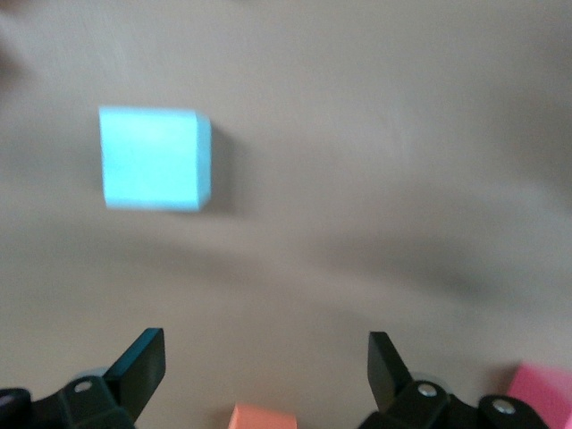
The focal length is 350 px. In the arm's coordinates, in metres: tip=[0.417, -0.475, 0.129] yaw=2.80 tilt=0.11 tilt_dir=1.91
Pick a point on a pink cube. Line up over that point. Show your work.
Pink cube: at (542, 386)
Spot straight below the gripper: (265, 264)
Error right in the picture ~ 0.246 m
Error up in the picture ~ -0.118 m
Picture right, in the arm's axes = (cos(yaw), sin(yaw)) = (cos(2.80), sin(2.80)) = (-0.942, 0.335)
Picture up, in the arm's axes = (-sin(yaw), cos(yaw)) = (-0.335, -0.942)
Move = error right * picture right + error up * picture up = 0.246 * (-0.942, 0.335) + (-0.118) * (-0.335, -0.942) = (-0.192, 0.194) m
New position = tip + move = (0.417, -0.475) + (-0.192, 0.194) = (0.225, -0.281) m
Length of the move = sqrt((-0.192)**2 + 0.194**2) = 0.273 m
Lined up before moving (within 0.02 m)? 0.273 >= 0.02, so no
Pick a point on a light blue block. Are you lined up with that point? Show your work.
Light blue block: at (155, 149)
Spot straight below the gripper: (265, 264)
Error right in the picture ~ -0.066 m
Error up in the picture ~ 0.096 m
Picture right, in the arm's axes = (cos(yaw), sin(yaw)) = (cos(2.80), sin(2.80)) = (-0.942, 0.335)
Picture up, in the arm's axes = (-sin(yaw), cos(yaw)) = (-0.335, -0.942)
Move = error right * picture right + error up * picture up = -0.066 * (-0.942, 0.335) + 0.096 * (-0.335, -0.942) = (0.030, -0.113) m
New position = tip + move = (0.417, -0.475) + (0.030, -0.113) = (0.447, -0.588) m
Length of the move = sqrt(0.030**2 + (-0.113)**2) = 0.117 m
Lined up (within 0.02 m)? 0.117 >= 0.02, so no
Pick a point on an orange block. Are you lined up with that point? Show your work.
Orange block: at (247, 416)
Spot straight below the gripper: (265, 264)
Error right in the picture ~ -0.022 m
Error up in the picture ~ -0.145 m
Picture right, in the arm's axes = (cos(yaw), sin(yaw)) = (cos(2.80), sin(2.80)) = (-0.942, 0.335)
Picture up, in the arm's axes = (-sin(yaw), cos(yaw)) = (-0.335, -0.942)
Move = error right * picture right + error up * picture up = -0.022 * (-0.942, 0.335) + (-0.145) * (-0.335, -0.942) = (0.069, 0.129) m
New position = tip + move = (0.417, -0.475) + (0.069, 0.129) = (0.486, -0.346) m
Length of the move = sqrt(0.069**2 + 0.129**2) = 0.146 m
Lined up (within 0.02 m)? 0.146 >= 0.02, so no
